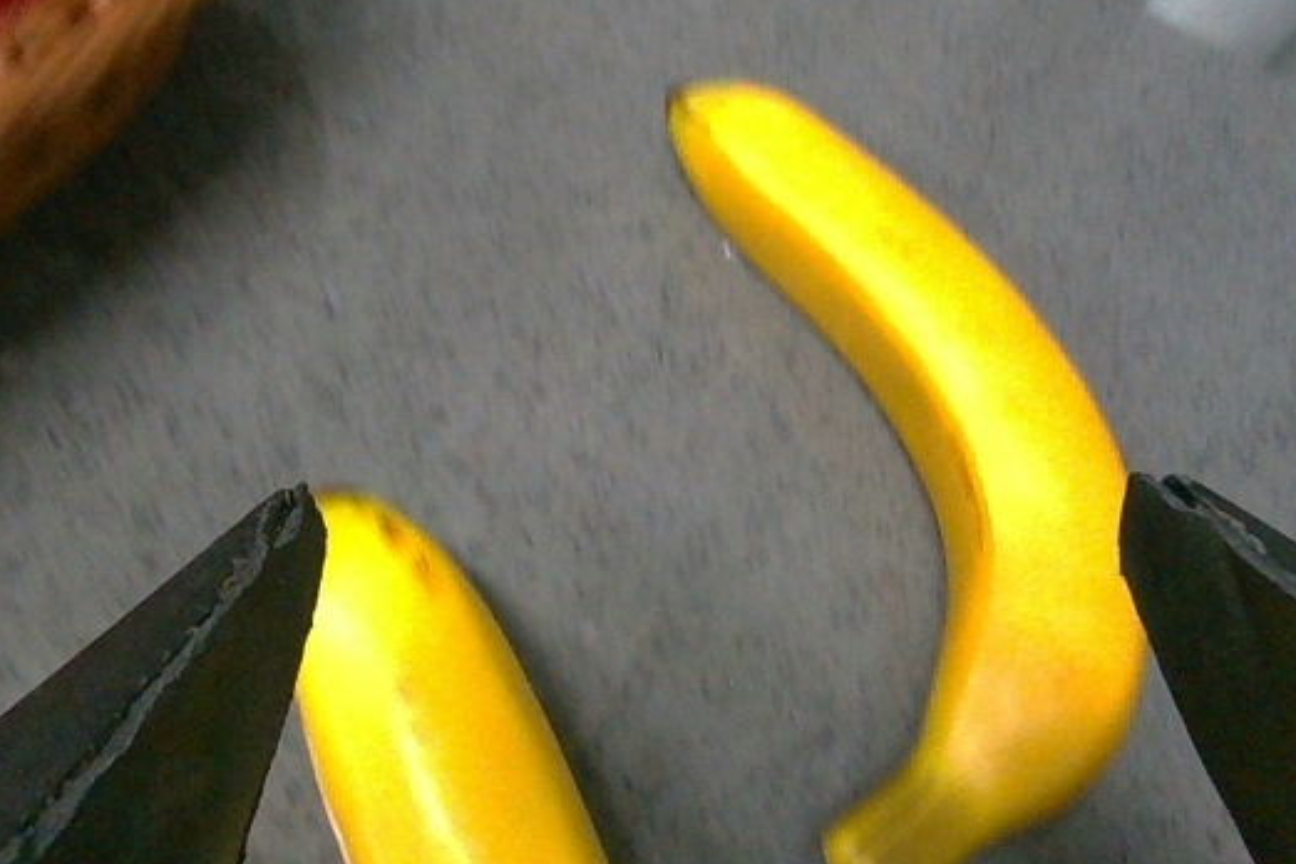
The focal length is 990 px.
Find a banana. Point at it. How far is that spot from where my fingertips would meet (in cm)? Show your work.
Where the fingertips would meet: pixel (689, 507), depth ≈ 10.0 cm
Banana: pixel (443, 770), depth ≈ 15.0 cm
Forward = object depth − fingertip depth = 15.0 − 10.0 = 5.0 cm
Right of the fingertips ≈ -3.4 cm
Down from the fingertips ≈ 5.2 cm
Total distance = √(forward² + right² + down²) = √(5.0² + (-3.4)² + 5.2²) = 8.0 cm
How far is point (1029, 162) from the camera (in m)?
0.307
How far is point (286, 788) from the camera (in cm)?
17.8
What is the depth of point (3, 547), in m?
0.195
